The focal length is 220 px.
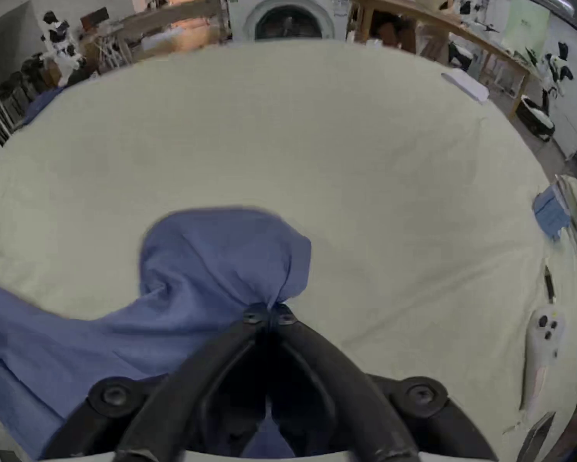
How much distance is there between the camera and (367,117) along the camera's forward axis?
0.954 ft

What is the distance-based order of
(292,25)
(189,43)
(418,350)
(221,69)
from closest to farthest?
(418,350) → (221,69) → (292,25) → (189,43)

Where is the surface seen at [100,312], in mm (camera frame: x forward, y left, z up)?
(153, 180, -87)

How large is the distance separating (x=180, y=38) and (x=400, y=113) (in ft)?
5.704

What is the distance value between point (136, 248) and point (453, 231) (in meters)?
0.339

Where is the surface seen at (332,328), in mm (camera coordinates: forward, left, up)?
(164, -36, -78)

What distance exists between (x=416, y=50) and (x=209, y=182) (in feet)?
6.506

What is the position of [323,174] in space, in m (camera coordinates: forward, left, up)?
(0.234, -0.039, 0.061)

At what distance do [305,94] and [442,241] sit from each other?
11.71 inches

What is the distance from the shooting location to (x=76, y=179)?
23.1cm

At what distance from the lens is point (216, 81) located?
0.353 meters

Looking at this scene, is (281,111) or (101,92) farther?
(101,92)

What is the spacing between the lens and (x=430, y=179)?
0.237m

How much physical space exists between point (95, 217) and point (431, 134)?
0.497m

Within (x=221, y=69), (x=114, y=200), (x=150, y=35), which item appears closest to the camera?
(x=114, y=200)

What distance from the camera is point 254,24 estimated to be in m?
0.746

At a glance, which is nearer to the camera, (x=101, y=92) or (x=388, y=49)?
(x=101, y=92)

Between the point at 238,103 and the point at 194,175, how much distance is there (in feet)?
0.525

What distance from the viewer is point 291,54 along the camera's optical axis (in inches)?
16.90

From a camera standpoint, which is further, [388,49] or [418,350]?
[388,49]

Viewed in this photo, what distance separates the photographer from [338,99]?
1.029ft

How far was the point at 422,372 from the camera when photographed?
0.143 metres

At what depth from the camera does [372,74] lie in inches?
14.96
